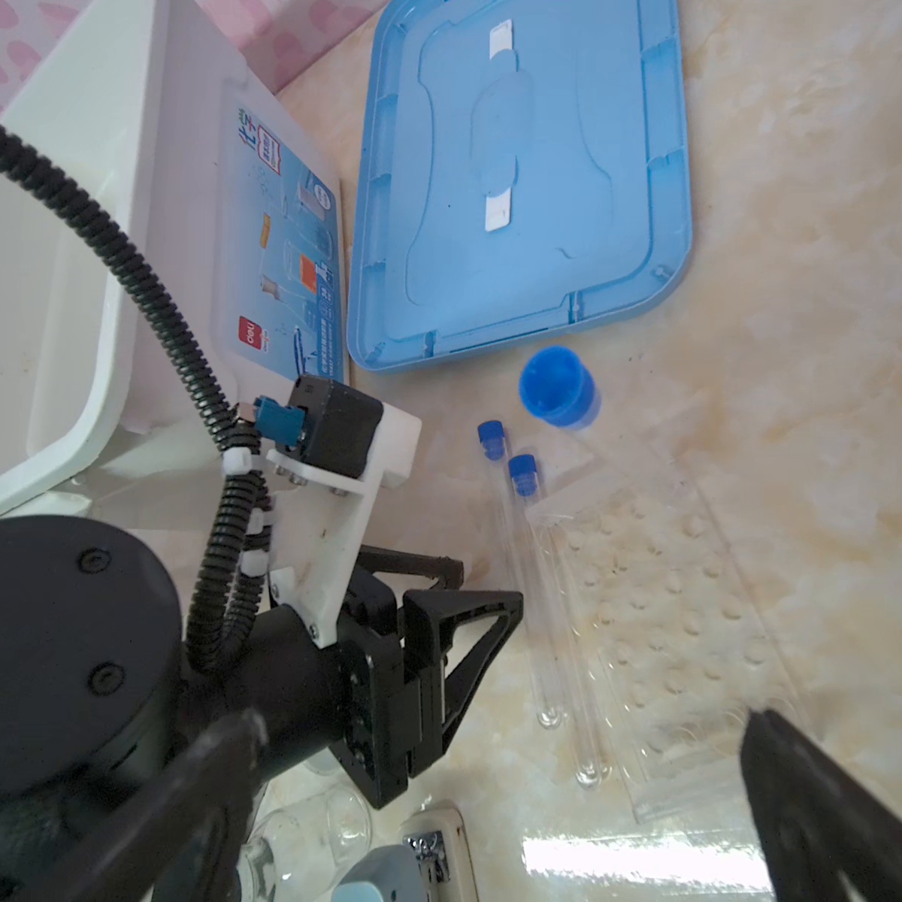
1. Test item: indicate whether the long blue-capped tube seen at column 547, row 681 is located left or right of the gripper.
Should be right.
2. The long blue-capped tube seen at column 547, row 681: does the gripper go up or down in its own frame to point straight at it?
Move the gripper down.
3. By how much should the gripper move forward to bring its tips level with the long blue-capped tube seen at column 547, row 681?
Approx. 5.0 in.
